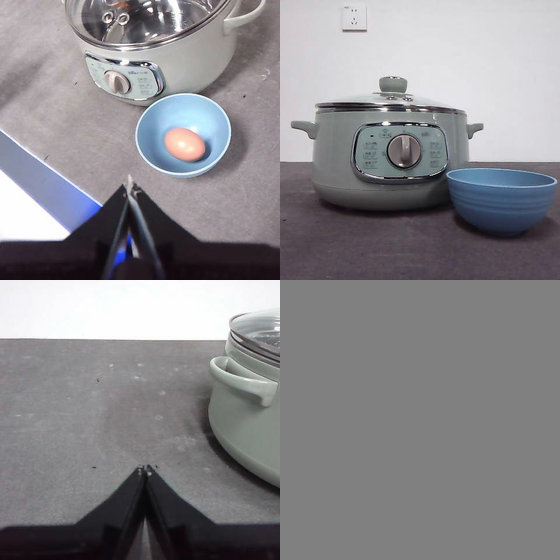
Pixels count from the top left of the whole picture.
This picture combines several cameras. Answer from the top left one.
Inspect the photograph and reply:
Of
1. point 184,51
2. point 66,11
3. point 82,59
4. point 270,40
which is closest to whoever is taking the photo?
point 184,51

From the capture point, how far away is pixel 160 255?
0.070m

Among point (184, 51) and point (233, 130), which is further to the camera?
point (233, 130)

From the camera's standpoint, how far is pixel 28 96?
50.8 cm

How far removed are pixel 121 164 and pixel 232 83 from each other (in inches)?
8.48

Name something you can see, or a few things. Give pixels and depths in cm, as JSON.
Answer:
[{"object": "plate", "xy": [158, 122], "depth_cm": 38.3}]

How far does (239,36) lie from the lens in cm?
46.2

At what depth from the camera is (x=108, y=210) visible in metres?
0.099

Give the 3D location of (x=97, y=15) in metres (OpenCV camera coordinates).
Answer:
(-0.067, -0.198, 0.414)

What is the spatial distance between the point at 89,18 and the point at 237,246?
410 mm

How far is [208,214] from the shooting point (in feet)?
1.103

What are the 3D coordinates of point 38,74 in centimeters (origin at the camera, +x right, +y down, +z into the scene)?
(-20.7, -13.3, 53.2)

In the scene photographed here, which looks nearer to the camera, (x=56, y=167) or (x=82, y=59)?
(x=56, y=167)

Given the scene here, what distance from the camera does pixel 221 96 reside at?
41.4 cm

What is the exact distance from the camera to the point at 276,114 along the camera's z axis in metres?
0.381

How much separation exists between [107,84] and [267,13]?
323mm

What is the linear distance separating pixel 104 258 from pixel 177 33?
0.288 metres

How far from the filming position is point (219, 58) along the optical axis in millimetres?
367
